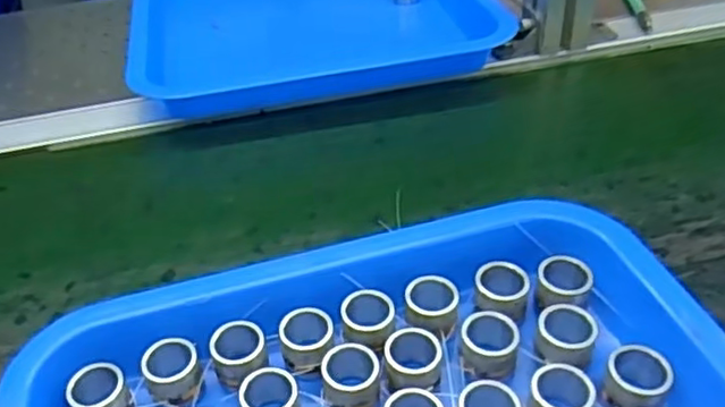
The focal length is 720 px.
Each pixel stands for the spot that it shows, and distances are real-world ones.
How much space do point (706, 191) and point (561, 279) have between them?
15.3 centimetres

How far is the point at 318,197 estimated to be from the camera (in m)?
0.46

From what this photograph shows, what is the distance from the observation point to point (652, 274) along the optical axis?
1.101ft

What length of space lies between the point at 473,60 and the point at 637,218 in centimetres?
18.8

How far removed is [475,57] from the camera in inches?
21.72

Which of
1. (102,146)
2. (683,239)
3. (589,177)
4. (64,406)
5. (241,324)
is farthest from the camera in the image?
(102,146)

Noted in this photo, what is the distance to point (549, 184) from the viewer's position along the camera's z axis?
461mm

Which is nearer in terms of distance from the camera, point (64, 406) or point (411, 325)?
point (64, 406)

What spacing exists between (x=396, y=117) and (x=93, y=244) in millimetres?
233

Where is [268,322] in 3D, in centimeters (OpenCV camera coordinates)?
(-4.5, 5.6, 33.6)

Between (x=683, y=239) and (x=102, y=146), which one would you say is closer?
(x=683, y=239)

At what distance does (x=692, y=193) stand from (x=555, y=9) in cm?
18.6

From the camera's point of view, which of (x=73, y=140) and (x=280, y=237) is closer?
(x=280, y=237)

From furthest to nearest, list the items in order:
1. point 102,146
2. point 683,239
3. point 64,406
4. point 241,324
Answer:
1. point 102,146
2. point 683,239
3. point 241,324
4. point 64,406

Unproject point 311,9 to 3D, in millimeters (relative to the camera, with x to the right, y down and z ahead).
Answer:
(-50, -190, 693)

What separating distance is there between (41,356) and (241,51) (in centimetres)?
38.4

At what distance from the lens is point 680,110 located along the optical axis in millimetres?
514

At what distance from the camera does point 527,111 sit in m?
0.53

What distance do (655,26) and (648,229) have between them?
281 millimetres

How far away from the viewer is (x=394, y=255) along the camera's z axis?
352mm

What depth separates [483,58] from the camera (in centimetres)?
55.5

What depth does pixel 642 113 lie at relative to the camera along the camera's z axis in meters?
0.51

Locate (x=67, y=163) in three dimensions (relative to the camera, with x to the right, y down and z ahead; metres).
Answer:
(-0.210, -0.028, 0.495)
